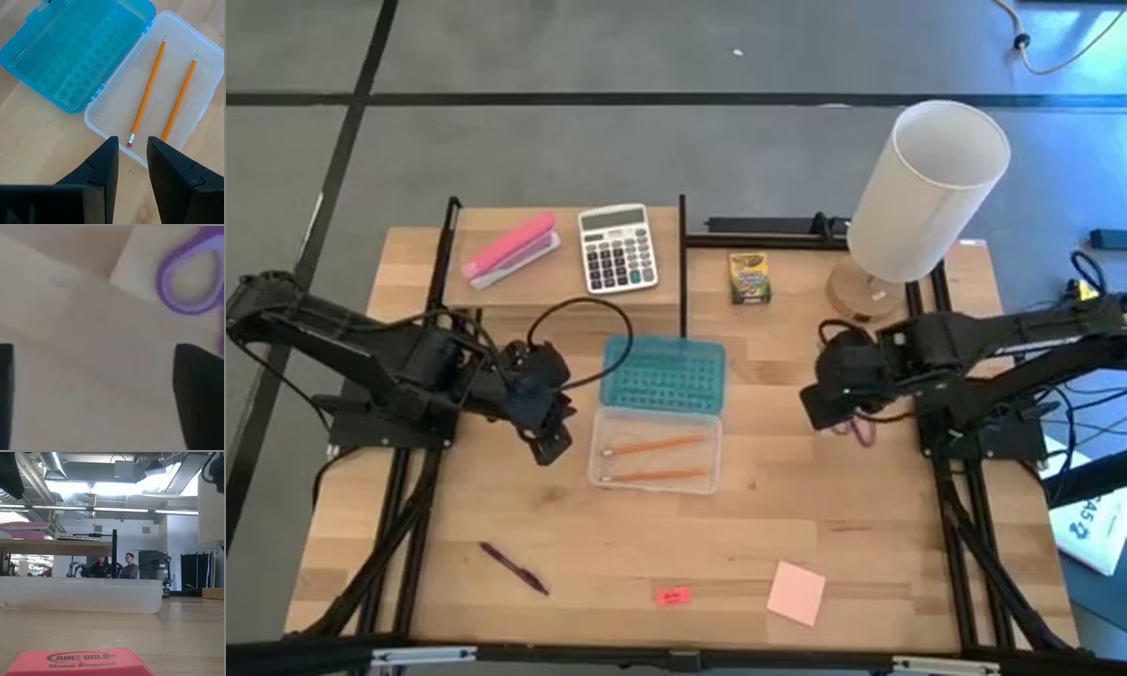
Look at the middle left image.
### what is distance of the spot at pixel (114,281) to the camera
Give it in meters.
~0.248 meters.

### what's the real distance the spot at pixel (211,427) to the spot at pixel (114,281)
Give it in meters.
~0.163 meters.

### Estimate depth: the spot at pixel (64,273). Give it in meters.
~0.249 meters.

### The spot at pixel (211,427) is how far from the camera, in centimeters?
~9.3 centimeters.

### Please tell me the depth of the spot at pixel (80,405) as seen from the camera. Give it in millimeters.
~272 millimeters.

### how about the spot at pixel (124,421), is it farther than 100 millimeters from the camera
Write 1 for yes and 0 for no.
1

